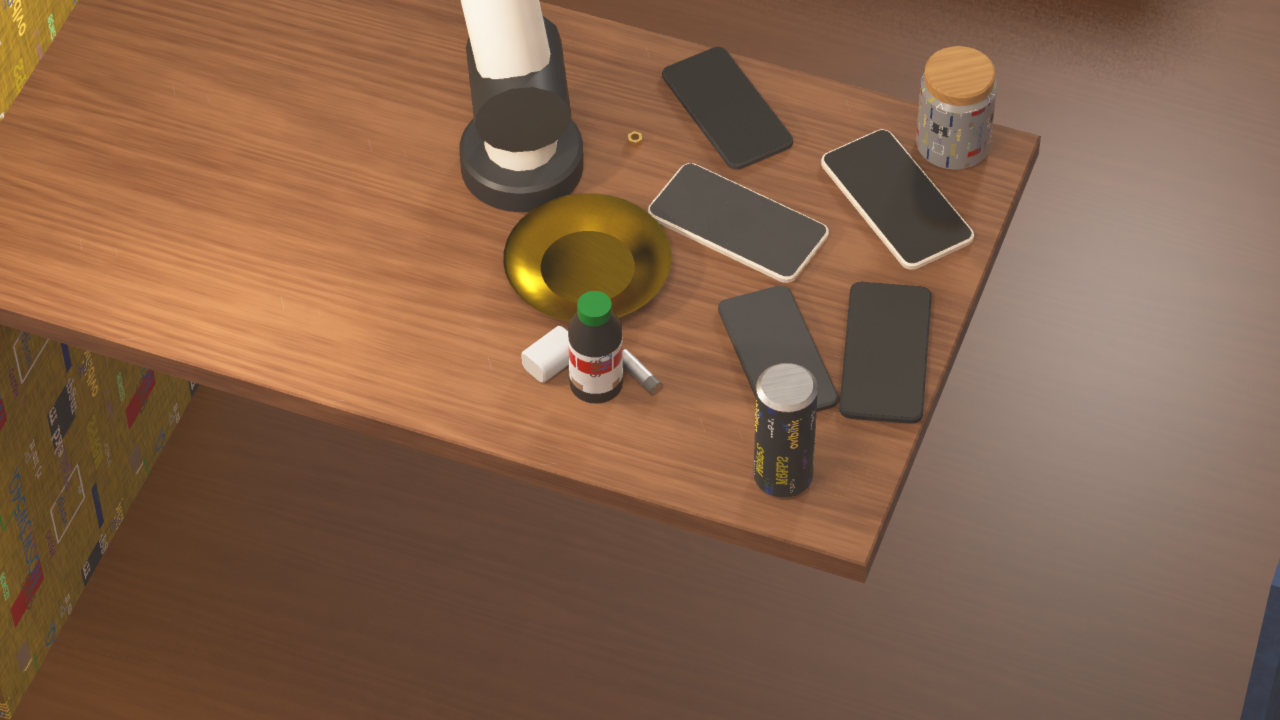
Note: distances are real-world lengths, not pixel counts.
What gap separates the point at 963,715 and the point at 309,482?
0.796 metres

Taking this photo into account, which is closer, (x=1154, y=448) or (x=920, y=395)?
(x=920, y=395)

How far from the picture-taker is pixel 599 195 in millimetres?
3431

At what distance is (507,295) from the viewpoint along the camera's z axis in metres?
3.380

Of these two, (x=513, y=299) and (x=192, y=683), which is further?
(x=192, y=683)

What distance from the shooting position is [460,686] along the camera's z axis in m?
4.006

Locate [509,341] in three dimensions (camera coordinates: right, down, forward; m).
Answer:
(-0.120, -0.017, 3.347)

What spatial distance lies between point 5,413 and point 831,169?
90.3cm

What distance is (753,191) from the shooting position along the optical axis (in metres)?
3.447

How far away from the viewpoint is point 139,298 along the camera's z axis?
3381 mm

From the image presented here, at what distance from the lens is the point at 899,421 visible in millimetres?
3283

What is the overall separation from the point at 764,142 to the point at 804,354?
0.259 meters

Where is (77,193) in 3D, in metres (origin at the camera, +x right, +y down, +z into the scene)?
(-0.533, -0.158, 3.460)

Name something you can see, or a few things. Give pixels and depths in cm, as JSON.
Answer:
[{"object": "phone", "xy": [885, 352], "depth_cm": 332.6}, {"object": "can", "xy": [785, 430], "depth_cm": 315.3}]

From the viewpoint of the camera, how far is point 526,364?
10.880ft

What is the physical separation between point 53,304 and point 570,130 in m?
0.511

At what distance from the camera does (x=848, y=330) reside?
3342 millimetres

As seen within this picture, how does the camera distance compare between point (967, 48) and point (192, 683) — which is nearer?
point (967, 48)
